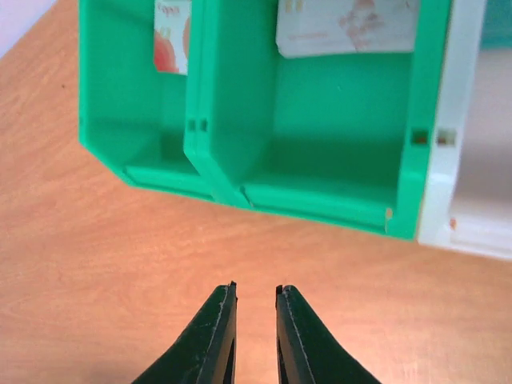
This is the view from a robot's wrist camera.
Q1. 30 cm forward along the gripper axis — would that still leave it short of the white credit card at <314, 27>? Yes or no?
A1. no

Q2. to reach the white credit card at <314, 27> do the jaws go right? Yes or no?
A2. yes

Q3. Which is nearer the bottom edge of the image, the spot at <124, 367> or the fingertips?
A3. the spot at <124, 367>

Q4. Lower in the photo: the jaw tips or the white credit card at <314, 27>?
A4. the jaw tips

